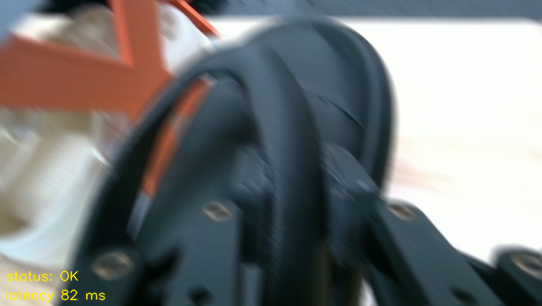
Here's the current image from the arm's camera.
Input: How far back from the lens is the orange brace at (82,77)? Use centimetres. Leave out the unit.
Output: 15.4
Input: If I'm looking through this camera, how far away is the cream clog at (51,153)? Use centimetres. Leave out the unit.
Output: 23.2
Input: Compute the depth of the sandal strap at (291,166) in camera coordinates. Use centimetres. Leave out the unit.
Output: 8.8
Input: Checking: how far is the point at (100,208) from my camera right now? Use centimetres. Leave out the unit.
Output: 16.0
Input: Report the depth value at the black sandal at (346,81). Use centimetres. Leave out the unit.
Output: 16.7
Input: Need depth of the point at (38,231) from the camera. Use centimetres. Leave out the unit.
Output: 18.1
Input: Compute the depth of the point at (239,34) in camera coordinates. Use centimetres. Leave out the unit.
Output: 33.7
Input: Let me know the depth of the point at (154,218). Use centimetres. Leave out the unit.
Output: 16.7
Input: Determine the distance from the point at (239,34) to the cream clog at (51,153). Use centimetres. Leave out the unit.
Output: 23.2
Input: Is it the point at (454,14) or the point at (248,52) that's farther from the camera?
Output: point at (454,14)
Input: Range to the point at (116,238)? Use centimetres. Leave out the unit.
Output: 16.6
